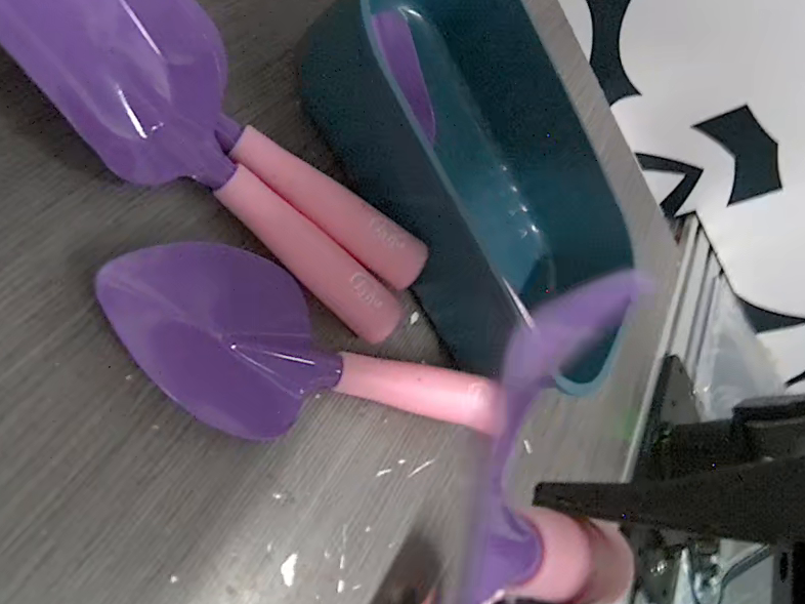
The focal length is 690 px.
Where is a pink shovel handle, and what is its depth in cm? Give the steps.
Pixel: (353, 223)
Edges: (242, 132), (418, 274)
Span in the image = sqrt((418 - 242)^2 + (274 - 132)^2) = 226 px
True span: about 10.1 cm
Depth = focal length * true span / span in the image = 690 * 10.1 / 226 = 30.8 cm
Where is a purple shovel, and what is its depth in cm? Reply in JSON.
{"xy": [203, 308], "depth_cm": 26.4}
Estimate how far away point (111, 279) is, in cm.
23.6
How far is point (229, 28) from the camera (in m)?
0.327
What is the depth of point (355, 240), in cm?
31.9
